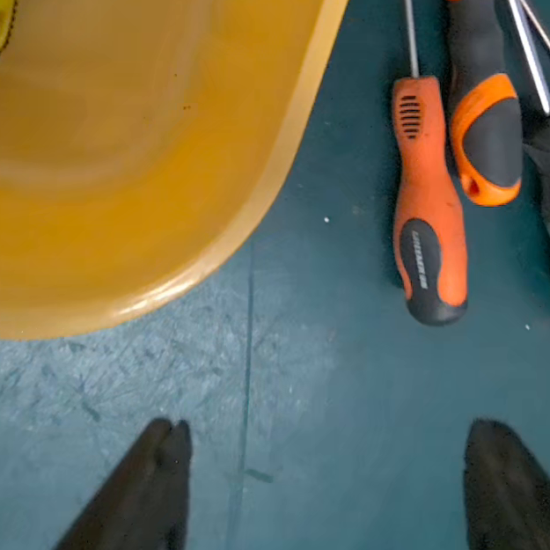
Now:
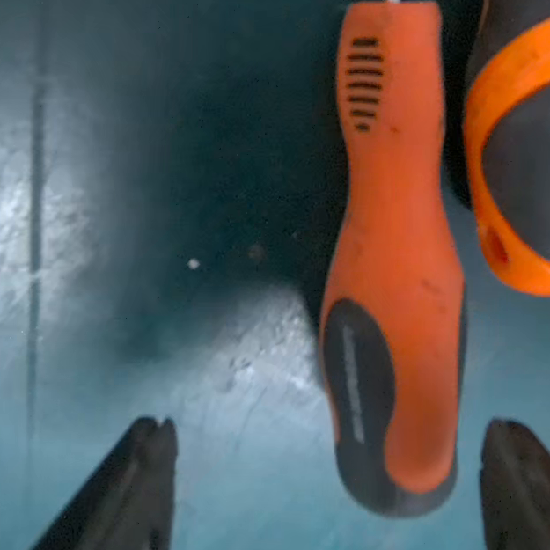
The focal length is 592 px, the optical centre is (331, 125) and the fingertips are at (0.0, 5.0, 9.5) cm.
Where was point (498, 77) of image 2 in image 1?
[466, 106]
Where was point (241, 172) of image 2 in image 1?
[345, 169]
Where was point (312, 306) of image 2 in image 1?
[389, 233]
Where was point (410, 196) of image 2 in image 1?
[436, 166]
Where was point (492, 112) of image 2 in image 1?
[465, 122]
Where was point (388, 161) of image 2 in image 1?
[425, 150]
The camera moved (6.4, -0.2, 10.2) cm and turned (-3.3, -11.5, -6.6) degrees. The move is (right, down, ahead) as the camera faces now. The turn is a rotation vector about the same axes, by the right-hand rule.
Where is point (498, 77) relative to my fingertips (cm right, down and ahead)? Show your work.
Match in image 1: (466, 106)
Lens distortion: small
Without the rotation = (466, 106) rotated by (3.3, 11.5, 6.6) degrees = (603, 93)
Parallax in x = 603 - 498 = 105 px
Pixels from centre = 603 - 331 = 272 px
Depth = (focal length * move right - pixels from centre * move ahead) / parallax = (592 * 6.4 - 272 * 10.2) / 105 = (3788.8 - 2774.4) / 105 = 1014.4 / 105 = 9.7 cm
Right of the camera = (x - centre x) * depth / focal length = (498 - 331) * 9.7 / 592 = 2.7 cm
Down from the camera = (y - centre y) * depth / focal length = (77 - 125) * 9.7 / 592 = -0.8 cm
Offset = (right, down, depth) - fingertips = (2.7, -0.8, 9.7) - (0.0, 5.0, 9.5) = (2.7, -5.8, 0.2) cm
Is that point where the fingertips would close? no
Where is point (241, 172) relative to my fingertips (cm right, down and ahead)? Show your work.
Match in image 1: (345, 169)
Lens distortion: small
Without the rotation = (345, 169) rotated by (3.3, 11.5, 6.6) degrees = (462, 144)
Parallax in x = 462 - 241 = 221 px
Pixels from centre = 462 - 331 = 131 px
Depth = (focal length * move right - pixels from centre * move ahead) / parallax = (592 * 6.4 - 131 * 10.2) / 221 = (3788.8 - 1336.2) / 221 = 2452.6 / 221 = 11.1 cm
Right of the camera = (x - centre x) * depth / focal length = (241 - 331) * 11.1 / 592 = -1.7 cm
Down from the camera = (y - centre y) * depth / focal length = (172 - 125) * 11.1 / 592 = 0.9 cm
Offset = (right, down, depth) - fingertips = (-1.7, 0.9, 11.1) - (0.0, 5.0, 9.5) = (-1.7, -4.1, 1.6) cm
Is that point where the fingertips would close? no
